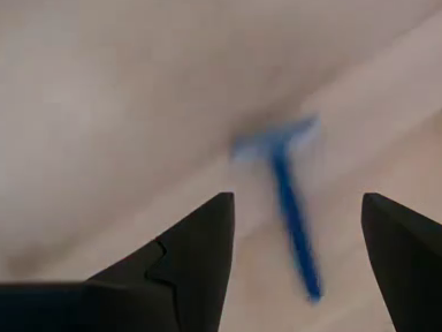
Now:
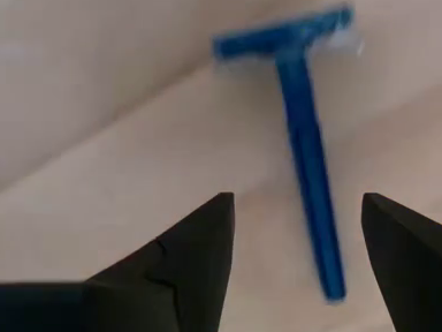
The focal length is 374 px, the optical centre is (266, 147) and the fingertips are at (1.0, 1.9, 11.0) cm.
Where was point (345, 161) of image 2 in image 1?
[314, 211]
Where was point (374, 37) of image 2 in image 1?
[331, 131]
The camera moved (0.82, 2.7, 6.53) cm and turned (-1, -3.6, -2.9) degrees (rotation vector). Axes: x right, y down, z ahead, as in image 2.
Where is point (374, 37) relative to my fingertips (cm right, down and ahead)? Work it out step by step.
Same point in image 1: (331, 131)
Lens distortion: small
With the camera's turn undone = (331, 131) rotated by (1, 3.6, 2.9) degrees = (356, 128)
Shift in y = 128 - 37 = 91 px
Pixels from centre = 128 - 147 = -19 px
Depth = (focal length * move down - pixels from centre * move ahead) / shift = (374 * 2.7 - (-19) * 6.53) / 91 = (1009.8 - (-124.07)) / 91 = 1133.87 / 91 = 12.5 cm
Right of the camera = (x - centre x) * depth / focal length = (374 - 266) * 12.5 / 374 = 3.6 cm
Down from the camera = (y - centre y) * depth / focal length = (37 - 147) * 12.5 / 374 = -3.7 cm
Offset = (right, down, depth) - fingertips = (3.6, -3.7, 12.5) - (1.0, 1.9, 11.0) = (2.6, -5.6, 1.5) cm
Between the fingers? no
